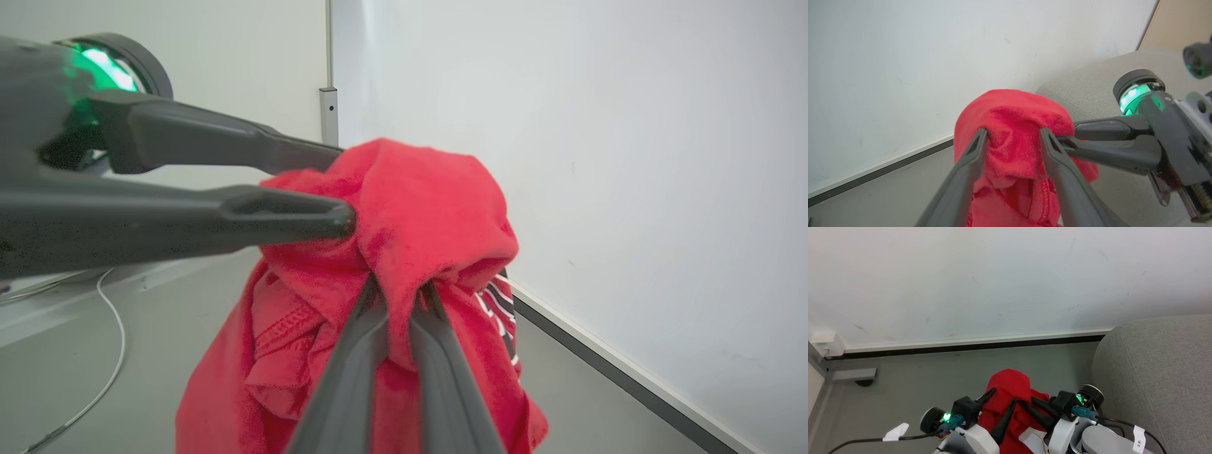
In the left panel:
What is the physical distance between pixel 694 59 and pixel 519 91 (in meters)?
0.207

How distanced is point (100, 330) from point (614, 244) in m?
0.782

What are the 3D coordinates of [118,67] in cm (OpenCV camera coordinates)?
(-10.0, -6.6, 10.3)

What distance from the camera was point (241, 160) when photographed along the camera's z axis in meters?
0.104

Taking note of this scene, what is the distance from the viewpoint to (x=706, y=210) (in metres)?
0.341

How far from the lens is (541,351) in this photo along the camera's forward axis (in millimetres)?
529

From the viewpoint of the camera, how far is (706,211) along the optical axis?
34.0 cm

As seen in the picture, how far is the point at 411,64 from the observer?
584 millimetres

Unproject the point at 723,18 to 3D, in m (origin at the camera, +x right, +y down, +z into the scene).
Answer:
(0.326, -0.235, 0.278)

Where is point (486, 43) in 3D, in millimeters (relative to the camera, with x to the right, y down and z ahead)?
(134, -325, 469)

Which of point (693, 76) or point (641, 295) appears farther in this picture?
point (641, 295)

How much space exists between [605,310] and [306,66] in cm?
71.5

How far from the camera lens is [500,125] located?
49.6 cm

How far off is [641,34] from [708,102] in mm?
106

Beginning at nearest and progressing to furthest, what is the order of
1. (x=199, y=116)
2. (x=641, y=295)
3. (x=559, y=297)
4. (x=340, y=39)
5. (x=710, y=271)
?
(x=199, y=116) → (x=710, y=271) → (x=641, y=295) → (x=559, y=297) → (x=340, y=39)

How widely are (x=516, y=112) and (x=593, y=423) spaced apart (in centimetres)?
47.8

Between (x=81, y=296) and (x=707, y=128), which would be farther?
(x=81, y=296)

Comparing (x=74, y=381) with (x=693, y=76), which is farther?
(x=74, y=381)

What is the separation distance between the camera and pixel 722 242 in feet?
1.109

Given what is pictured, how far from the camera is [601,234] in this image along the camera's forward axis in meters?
0.439

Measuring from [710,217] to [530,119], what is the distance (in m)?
0.260

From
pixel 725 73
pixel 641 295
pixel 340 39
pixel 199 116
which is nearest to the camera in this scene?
pixel 199 116

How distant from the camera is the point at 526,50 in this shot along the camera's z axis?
0.430 metres
